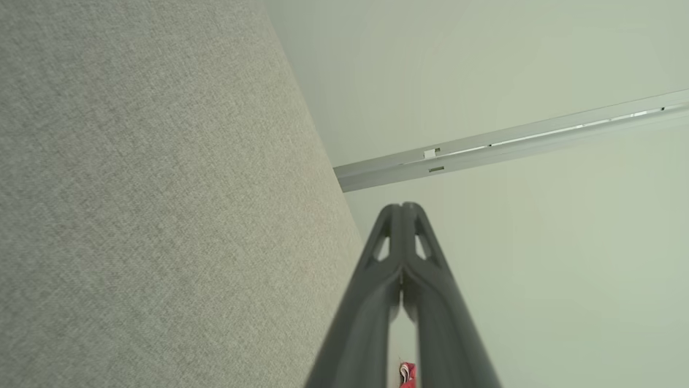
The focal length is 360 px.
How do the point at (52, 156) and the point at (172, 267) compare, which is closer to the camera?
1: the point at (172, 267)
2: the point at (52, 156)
2
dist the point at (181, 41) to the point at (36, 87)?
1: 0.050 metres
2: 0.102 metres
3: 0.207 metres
2
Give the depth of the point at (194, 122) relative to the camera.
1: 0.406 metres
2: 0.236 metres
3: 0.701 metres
2
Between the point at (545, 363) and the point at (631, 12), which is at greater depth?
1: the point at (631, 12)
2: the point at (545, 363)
2
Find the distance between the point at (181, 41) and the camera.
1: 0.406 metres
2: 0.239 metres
2
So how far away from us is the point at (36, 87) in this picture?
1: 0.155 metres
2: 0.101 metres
1
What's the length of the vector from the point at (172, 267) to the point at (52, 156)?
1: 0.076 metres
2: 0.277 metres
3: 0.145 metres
1
